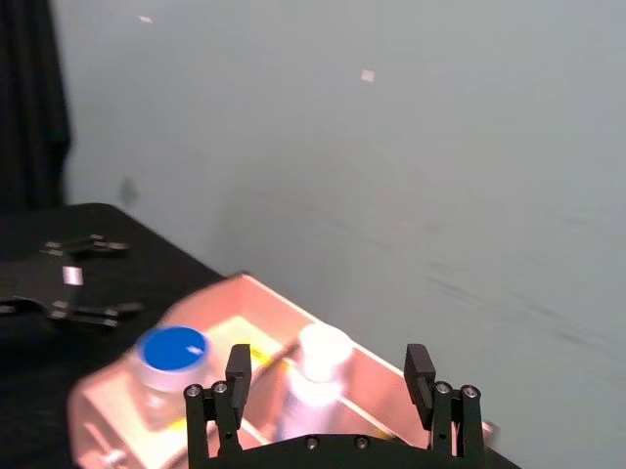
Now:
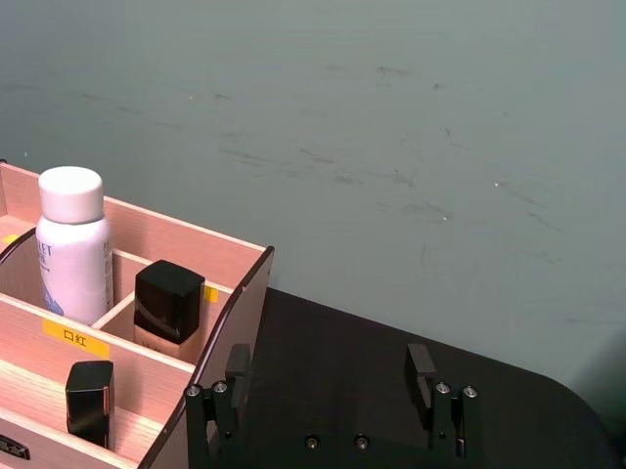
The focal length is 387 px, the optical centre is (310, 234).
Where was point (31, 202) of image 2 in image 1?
[260, 312]
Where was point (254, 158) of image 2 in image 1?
[459, 291]
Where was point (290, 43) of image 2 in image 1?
[523, 191]
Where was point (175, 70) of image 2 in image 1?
[393, 199]
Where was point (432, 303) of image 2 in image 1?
out of view
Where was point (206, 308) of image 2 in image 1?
out of view
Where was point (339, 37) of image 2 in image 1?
[585, 192]
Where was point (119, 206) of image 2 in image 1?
hidden
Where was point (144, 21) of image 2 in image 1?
[373, 155]
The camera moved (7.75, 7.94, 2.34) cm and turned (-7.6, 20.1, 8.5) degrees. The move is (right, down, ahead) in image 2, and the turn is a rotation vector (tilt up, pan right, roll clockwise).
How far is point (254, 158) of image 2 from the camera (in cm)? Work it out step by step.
Same point in image 1: (459, 291)
Lens distortion: small
With the camera's turn undone = (459, 291) rotated by (7.6, -20.1, -8.5) degrees = (319, 226)
Parallax in y = 226 - 158 = 68 px
Pixels from centre = 226 - 234 = -8 px
Depth = (focal length * move down - pixels from centre * move ahead) / parallax = (387 * 7.94 - (-8) * 2.34) / 68 = (3072.78 - (-18.72)) / 68 = 3091.5 / 68 = 45.5 cm
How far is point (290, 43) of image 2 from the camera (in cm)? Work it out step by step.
Same point in image 1: (523, 191)
Lens distortion: small
With the camera's turn undone = (523, 191) rotated by (7.6, -20.1, -8.5) degrees = (362, 126)
Parallax in y = 126 - 43 = 83 px
Pixels from centre = 126 - 234 = -108 px
Depth = (focal length * move down - pixels from centre * move ahead) / parallax = (387 * 7.94 - (-108) * 2.34) / 83 = (3072.78 - (-252.72)) / 83 = 3325.5 / 83 = 40.1 cm
